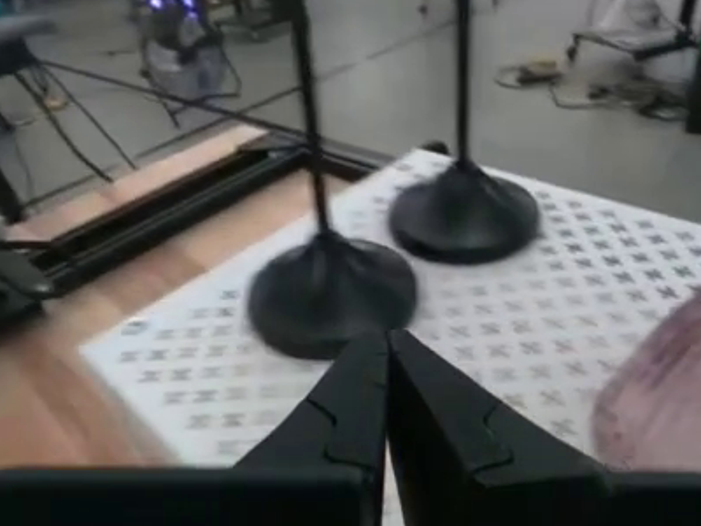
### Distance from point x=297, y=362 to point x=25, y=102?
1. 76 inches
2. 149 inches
2

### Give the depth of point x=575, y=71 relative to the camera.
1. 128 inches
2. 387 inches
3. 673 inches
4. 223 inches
1

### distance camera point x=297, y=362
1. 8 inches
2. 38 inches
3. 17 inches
1

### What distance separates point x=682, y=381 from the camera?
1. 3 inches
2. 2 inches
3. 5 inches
3

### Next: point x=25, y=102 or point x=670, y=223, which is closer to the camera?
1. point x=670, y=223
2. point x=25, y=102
1

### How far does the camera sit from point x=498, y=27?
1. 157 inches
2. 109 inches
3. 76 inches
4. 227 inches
1

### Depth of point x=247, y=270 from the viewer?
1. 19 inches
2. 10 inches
2

